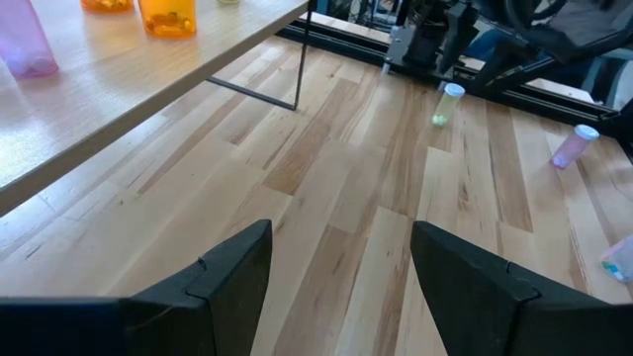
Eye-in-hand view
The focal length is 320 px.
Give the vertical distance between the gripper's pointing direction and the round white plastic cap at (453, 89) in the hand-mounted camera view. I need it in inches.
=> 0.9 up
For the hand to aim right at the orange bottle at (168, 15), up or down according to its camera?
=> up
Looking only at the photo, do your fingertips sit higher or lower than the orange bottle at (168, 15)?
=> lower
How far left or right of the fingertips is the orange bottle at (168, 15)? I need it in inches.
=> 4.9 left
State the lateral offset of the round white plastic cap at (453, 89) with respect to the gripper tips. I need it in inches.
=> 7.2 right
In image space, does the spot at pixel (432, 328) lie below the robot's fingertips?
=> yes
